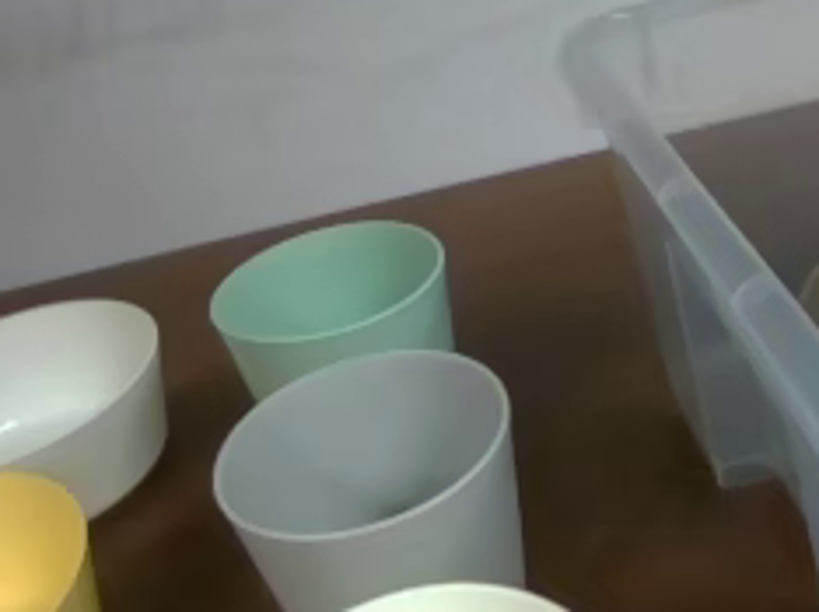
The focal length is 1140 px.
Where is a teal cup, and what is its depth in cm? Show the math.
Location: (334, 295)
Edges: (222, 333), (442, 273)
Apparent size = √((442 - 222)² + (333 - 273)²) = 228 px
Real size ≈ 7.5 cm
Distance = focal length × real size / apparent size = 1140 × 7.5 / 228 = 37.5 cm
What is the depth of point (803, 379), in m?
0.182
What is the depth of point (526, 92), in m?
0.612
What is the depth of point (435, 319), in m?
0.357
